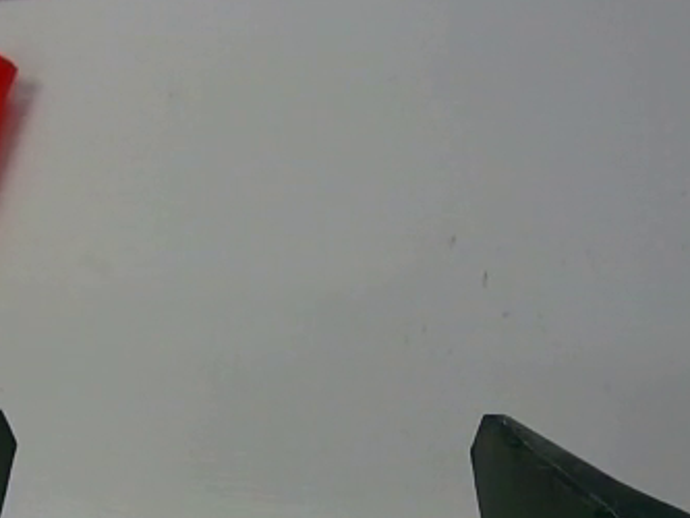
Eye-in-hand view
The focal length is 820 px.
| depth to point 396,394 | 20 in. |
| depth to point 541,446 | 5 in. |
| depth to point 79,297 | 23 in. |
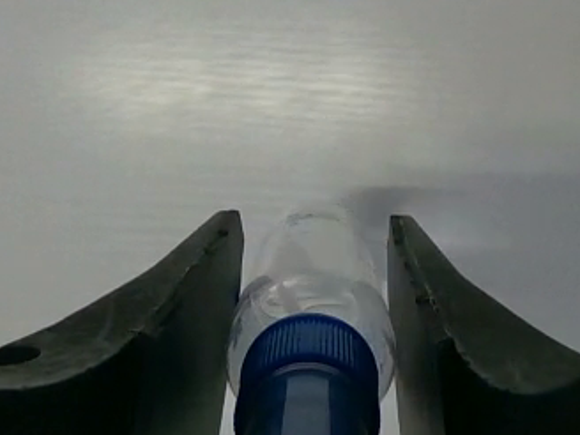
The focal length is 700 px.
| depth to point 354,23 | 9 in. |
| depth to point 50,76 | 10 in. |
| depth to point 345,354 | 4 in. |
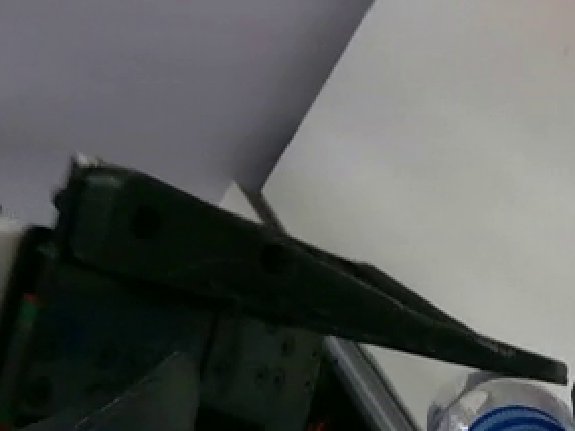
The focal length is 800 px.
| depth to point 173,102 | 31 in. |
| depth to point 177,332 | 8 in. |
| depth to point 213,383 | 8 in. |
